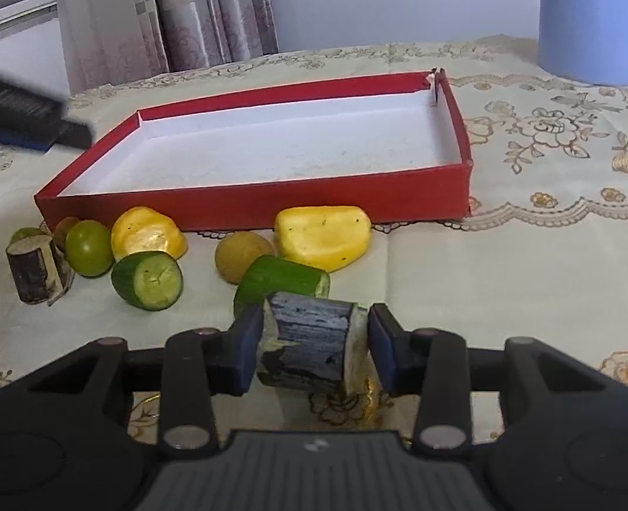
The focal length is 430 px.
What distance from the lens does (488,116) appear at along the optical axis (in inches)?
14.17

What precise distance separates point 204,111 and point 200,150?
0.206 feet

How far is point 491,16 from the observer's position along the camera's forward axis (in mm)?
945

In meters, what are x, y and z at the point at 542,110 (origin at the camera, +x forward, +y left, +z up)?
(0.358, -0.218, 0.132)

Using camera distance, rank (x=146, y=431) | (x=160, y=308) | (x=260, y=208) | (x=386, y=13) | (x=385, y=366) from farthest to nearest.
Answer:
(x=386, y=13)
(x=260, y=208)
(x=160, y=308)
(x=146, y=431)
(x=385, y=366)

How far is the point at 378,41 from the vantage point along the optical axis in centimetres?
116.1

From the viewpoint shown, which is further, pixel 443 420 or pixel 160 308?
pixel 160 308

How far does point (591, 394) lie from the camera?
0.062 metres

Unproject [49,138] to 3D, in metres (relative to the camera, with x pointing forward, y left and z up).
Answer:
(0.165, 0.119, 0.049)

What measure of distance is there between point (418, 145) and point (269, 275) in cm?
19.2

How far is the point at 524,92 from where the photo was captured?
398 millimetres

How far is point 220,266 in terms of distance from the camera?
0.227 m

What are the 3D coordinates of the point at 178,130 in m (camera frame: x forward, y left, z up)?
(0.430, 0.142, 0.129)

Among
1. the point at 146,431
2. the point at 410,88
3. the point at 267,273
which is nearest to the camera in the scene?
the point at 146,431

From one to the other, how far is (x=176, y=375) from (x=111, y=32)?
40.68 inches

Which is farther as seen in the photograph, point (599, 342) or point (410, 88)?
point (410, 88)

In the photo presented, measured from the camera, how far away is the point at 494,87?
1.378 feet

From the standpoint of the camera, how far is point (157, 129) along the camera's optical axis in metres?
0.433

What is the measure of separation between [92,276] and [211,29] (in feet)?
3.094

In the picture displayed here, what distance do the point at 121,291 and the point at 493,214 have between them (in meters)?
0.218

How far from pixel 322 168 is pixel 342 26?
1.075 m

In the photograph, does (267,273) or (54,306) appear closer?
(267,273)

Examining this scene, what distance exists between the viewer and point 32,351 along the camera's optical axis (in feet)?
0.662
